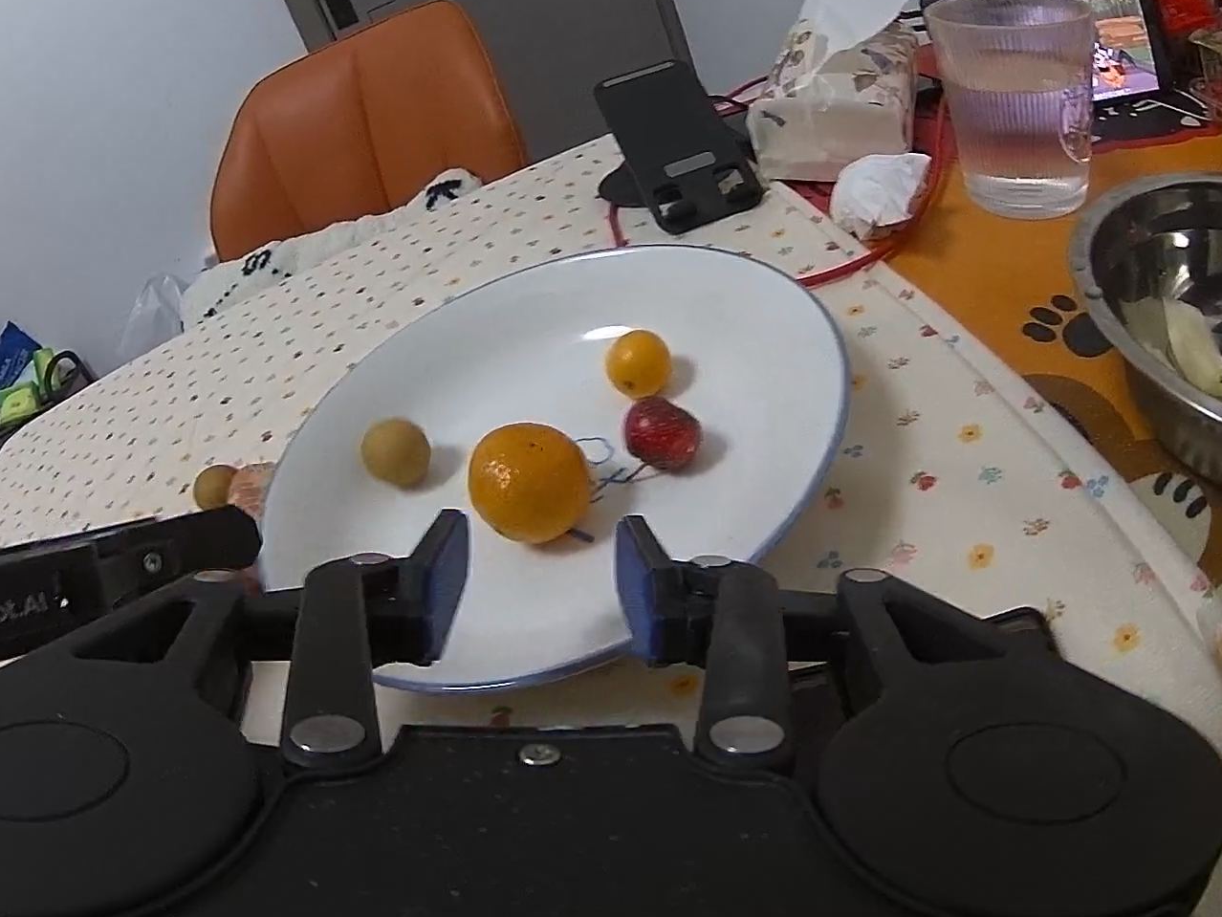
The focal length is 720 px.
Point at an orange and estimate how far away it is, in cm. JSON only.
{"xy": [531, 484], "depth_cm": 20.9}
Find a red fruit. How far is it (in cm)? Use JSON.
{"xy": [664, 436], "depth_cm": 22.2}
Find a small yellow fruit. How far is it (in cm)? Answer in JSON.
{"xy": [638, 362], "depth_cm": 26.1}
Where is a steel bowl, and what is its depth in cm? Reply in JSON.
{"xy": [1131, 233], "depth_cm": 18.6}
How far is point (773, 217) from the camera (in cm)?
36.0
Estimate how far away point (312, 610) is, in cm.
8.0
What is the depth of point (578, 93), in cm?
173.2
